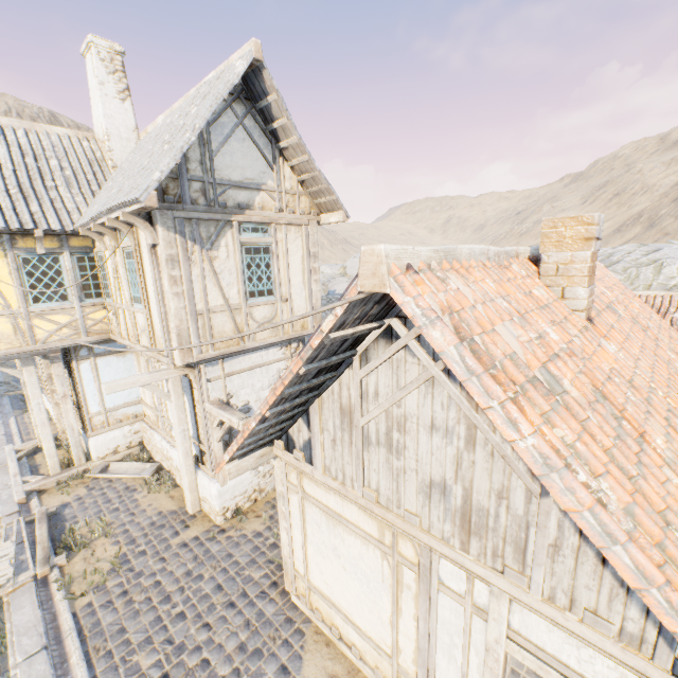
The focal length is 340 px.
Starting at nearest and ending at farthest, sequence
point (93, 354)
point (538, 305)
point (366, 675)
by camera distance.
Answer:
point (538, 305) < point (366, 675) < point (93, 354)

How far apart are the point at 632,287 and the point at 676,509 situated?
21446 mm

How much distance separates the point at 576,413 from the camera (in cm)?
238

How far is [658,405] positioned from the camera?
333 centimetres

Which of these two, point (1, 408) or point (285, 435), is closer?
point (285, 435)

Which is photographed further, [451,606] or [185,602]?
[185,602]

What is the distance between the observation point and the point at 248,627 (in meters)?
5.72

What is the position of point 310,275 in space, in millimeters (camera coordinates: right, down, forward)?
(-754, -1694, 9109)

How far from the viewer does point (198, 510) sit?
8477 millimetres

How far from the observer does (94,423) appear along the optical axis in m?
10.4

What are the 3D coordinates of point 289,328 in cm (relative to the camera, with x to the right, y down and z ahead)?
(-129, -26, 885)

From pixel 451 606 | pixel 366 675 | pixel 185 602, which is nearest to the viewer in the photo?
pixel 451 606

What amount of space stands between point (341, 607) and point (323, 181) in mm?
8538

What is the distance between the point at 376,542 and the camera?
14.2ft

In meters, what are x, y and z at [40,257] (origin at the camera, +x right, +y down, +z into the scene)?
(-7.53, -2.05, 8.56)

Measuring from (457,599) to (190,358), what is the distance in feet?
19.8

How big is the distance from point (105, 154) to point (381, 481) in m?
12.3

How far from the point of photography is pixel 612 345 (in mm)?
3893

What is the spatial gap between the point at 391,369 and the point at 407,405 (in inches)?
15.7

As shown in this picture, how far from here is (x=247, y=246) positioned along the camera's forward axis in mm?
7668

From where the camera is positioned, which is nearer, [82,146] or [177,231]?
[177,231]

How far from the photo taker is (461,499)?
3.24 meters

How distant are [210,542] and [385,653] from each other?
4.50m
